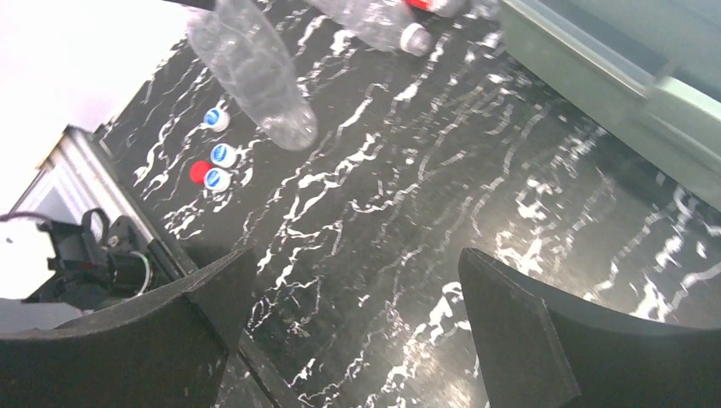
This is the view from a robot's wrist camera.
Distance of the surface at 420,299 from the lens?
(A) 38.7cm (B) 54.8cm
A

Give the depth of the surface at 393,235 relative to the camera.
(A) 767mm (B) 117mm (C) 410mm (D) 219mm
C

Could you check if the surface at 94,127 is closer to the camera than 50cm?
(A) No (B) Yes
A

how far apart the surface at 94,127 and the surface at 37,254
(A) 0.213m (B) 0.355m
B

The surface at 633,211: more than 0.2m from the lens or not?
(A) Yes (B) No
A

